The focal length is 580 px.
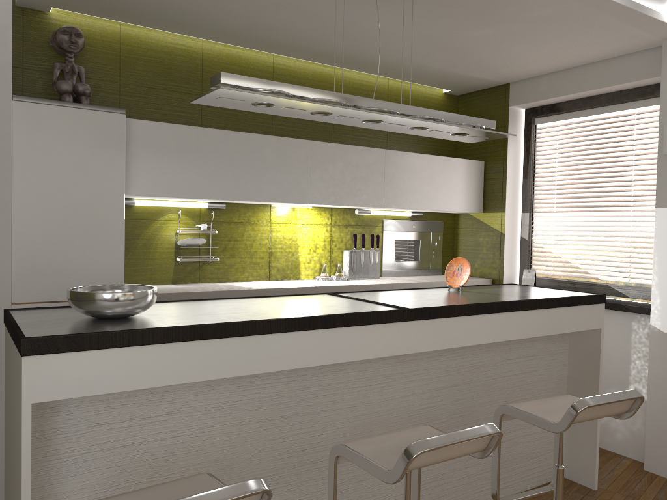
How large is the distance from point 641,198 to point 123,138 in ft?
11.0

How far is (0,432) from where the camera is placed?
2.84m

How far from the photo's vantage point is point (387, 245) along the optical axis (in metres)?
4.71

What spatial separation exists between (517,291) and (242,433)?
73.1 inches

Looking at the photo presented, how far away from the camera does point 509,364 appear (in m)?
3.18

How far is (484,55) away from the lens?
3.92 meters

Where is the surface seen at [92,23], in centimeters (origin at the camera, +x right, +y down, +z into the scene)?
(-142, -134, 342)

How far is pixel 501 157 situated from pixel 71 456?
12.6ft

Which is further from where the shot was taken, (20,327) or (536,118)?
(536,118)

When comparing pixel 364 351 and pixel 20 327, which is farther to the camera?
pixel 364 351

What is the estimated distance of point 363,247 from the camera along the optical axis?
4396 mm

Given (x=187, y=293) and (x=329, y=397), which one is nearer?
(x=329, y=397)

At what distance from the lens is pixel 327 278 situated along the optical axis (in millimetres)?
4218

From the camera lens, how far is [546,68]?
165 inches

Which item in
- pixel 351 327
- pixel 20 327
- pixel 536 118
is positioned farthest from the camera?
pixel 536 118

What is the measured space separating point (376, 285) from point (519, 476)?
4.98 ft

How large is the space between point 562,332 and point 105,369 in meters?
2.32

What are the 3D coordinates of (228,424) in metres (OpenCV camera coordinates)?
(-0.41, 0.68, 2.26)

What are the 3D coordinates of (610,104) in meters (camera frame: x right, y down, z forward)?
(1.96, -1.03, 4.10)

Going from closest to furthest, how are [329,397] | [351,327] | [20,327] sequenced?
[20,327] < [351,327] < [329,397]

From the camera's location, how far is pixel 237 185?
3.62 metres

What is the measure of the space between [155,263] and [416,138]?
7.86ft

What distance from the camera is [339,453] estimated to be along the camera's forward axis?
197 cm
